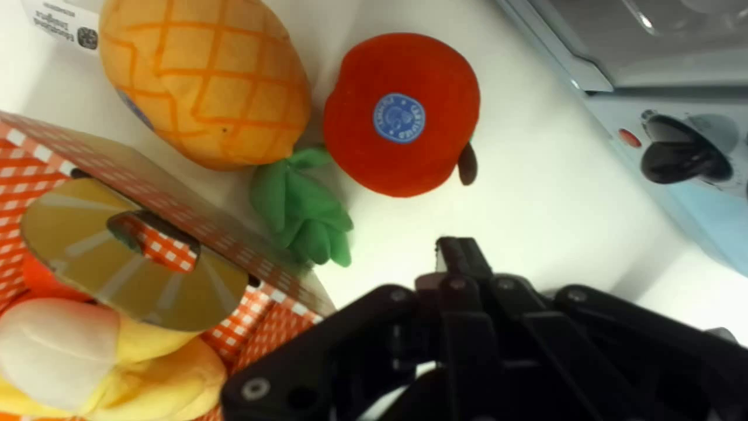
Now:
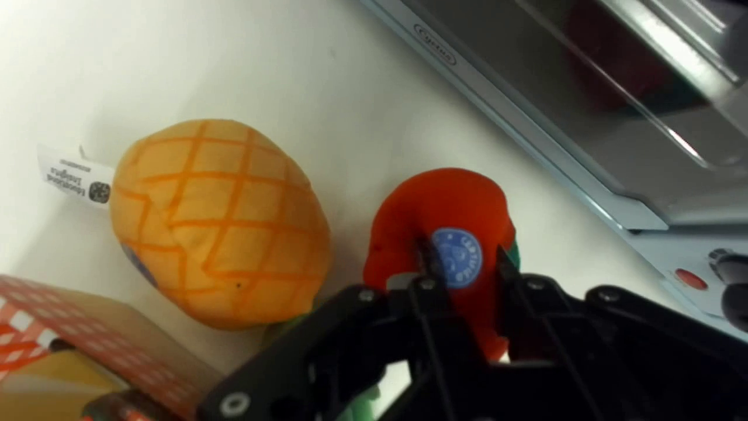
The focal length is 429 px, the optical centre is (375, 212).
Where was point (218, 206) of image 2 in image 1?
[200, 56]
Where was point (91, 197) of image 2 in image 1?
[80, 43]
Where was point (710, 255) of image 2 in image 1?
[642, 115]
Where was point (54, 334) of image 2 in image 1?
[72, 165]
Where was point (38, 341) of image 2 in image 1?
[60, 170]
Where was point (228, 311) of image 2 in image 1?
[218, 153]
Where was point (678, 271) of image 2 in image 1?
[621, 131]
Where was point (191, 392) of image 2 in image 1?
[193, 217]
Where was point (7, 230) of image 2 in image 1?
[6, 73]
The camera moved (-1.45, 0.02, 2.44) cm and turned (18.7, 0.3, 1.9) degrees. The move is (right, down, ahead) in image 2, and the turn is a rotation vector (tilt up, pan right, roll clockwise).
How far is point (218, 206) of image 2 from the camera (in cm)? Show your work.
Same point in image 1: (200, 56)
Lens distortion: small
Corrected for the turn = (200, 56) rotated by (-18.7, -0.3, -1.9) degrees = (205, 208)
Shift in x = 205 − 218 = -13 px
Pixels from centre = 205 − 375 = -170 px
Depth = (focal length × move right − pixels from centre × move ahead) ÷ shift = (429 × (-1.45) − (-170) × 2.44) ÷ (-13) = (-622.05 − (-414.8)) ÷ (-13) = -207.25 ÷ (-13) = 15.9 cm
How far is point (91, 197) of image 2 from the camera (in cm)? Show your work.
Same point in image 1: (80, 43)
Lens distortion: small
Corrected for the turn = (80, 43) rotated by (-18.7, -0.3, -1.9) degrees = (93, 200)
Shift in y = 200 − 197 = 3 px, too small to triangulate
Depth ≈ 20.2 cm
